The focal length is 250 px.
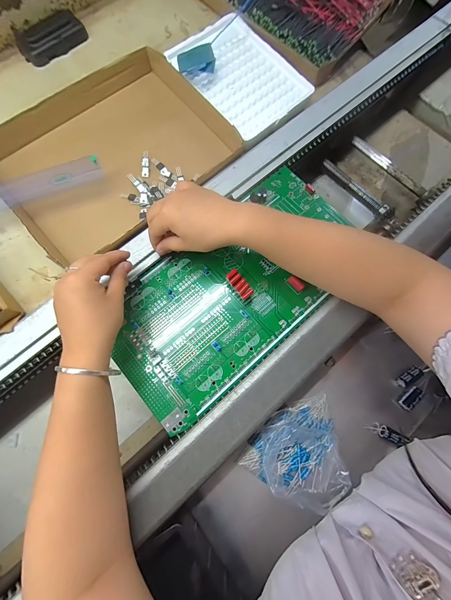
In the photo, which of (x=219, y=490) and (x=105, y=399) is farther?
(x=219, y=490)

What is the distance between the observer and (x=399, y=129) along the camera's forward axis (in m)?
0.526

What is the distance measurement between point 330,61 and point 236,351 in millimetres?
493

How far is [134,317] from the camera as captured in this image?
0.328 metres

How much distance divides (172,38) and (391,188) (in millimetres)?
476

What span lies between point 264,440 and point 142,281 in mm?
257

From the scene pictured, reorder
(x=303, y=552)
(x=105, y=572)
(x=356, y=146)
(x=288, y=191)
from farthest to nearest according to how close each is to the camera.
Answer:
1. (x=356, y=146)
2. (x=288, y=191)
3. (x=303, y=552)
4. (x=105, y=572)

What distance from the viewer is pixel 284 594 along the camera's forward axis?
0.681ft

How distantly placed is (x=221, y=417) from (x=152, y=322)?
14.3cm

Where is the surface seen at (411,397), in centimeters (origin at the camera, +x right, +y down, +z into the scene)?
(24.4, 12.8, 33.4)

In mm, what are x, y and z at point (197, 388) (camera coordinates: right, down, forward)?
(-33, 106, 305)

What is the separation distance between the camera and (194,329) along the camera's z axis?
323 mm

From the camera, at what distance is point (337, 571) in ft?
0.634

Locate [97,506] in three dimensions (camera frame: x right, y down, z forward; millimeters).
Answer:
(-115, 185, 228)

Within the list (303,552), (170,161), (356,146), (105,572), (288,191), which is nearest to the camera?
(105,572)

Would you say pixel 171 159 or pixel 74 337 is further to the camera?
pixel 171 159

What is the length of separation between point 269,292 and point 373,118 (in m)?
0.473

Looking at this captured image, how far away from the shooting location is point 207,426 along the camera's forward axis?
287mm

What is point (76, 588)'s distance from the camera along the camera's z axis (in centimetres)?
19.2

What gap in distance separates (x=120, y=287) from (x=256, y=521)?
38.9cm

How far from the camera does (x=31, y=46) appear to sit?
395mm

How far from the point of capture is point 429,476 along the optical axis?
0.693 ft

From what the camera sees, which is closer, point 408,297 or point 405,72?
point 408,297
